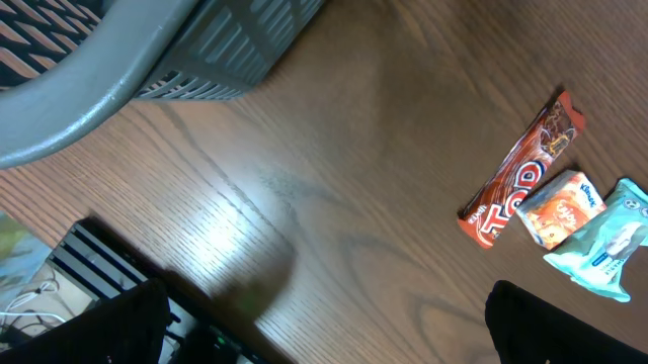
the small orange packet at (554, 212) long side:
0.08 metres
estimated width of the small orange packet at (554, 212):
0.05 metres
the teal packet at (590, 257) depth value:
0.34 metres
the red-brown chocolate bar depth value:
0.34 metres
